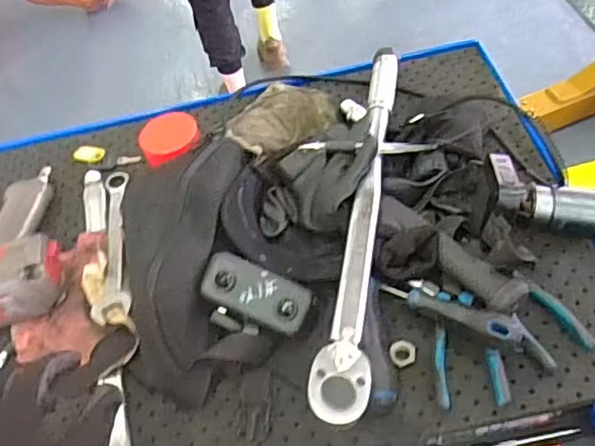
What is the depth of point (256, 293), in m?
0.512
